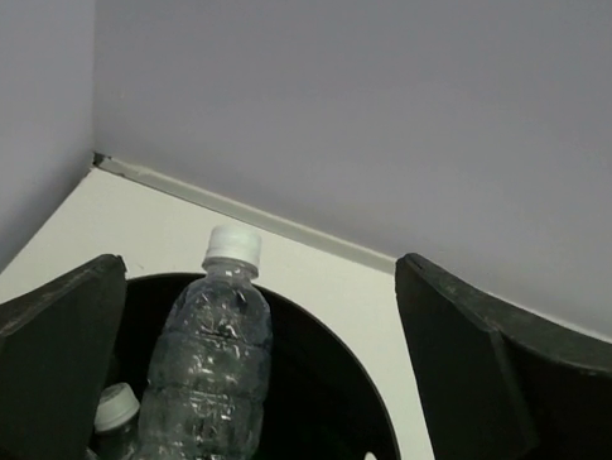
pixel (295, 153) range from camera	0.657 meters.
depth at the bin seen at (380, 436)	0.266 meters.
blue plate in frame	False.
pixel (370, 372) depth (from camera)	0.587 meters.
